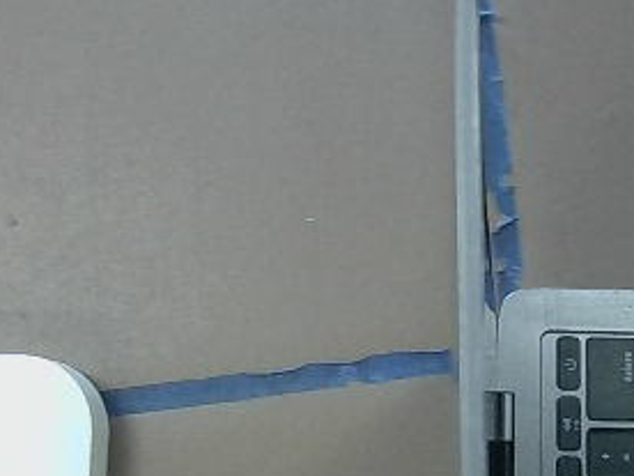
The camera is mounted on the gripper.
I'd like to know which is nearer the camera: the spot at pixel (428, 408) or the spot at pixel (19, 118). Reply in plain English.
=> The spot at pixel (428, 408) is closest.
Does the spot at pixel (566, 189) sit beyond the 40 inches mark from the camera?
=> no
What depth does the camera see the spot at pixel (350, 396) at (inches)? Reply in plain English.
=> 14.7 inches or so.
